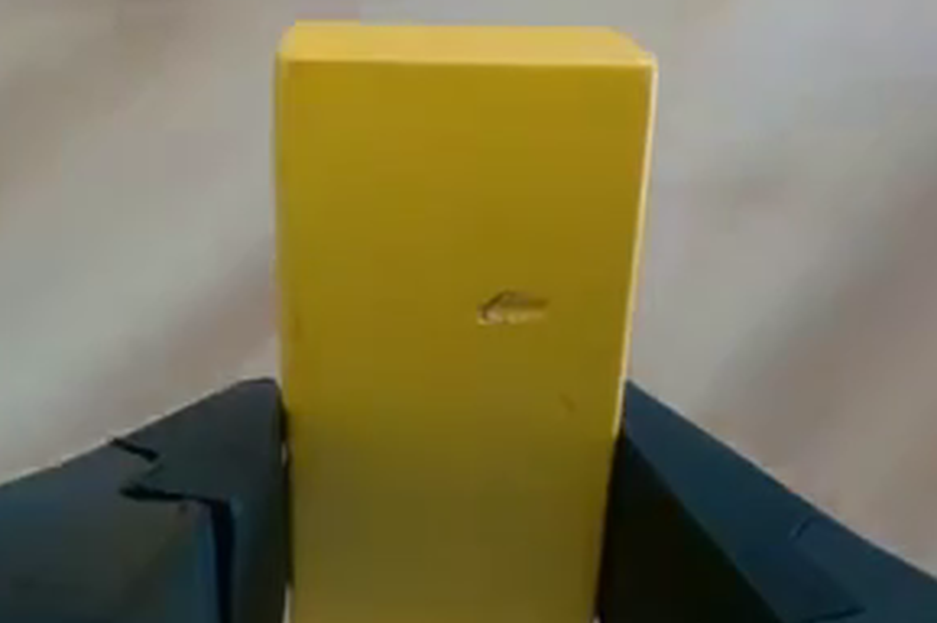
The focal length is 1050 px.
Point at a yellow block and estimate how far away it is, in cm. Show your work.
Location: (462, 131)
Opposite edges: (283, 347), (624, 356)
Apparent size = sqrt((624 - 283)^2 + (356 - 347)^2) = 341 px
True size ≈ 2.9 cm
Depth = focal length * true size / apparent size = 1050 * 2.9 / 341 = 8.9 cm
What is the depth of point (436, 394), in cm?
9.2
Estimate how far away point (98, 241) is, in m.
0.314
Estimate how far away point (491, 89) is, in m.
0.083
